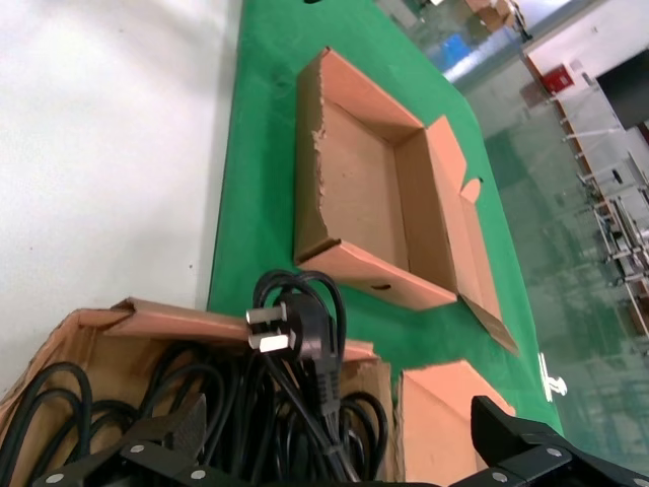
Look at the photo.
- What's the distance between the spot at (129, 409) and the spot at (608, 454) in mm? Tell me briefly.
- Approximately 3247 mm.
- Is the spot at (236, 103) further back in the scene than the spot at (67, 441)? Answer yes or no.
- Yes
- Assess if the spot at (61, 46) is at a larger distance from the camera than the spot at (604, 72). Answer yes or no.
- No
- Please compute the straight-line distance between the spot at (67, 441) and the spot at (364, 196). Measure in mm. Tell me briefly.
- It comes to 348 mm.
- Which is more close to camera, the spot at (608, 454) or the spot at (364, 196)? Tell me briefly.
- It's the spot at (364, 196).
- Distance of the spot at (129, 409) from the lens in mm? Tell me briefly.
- The depth is 209 mm.
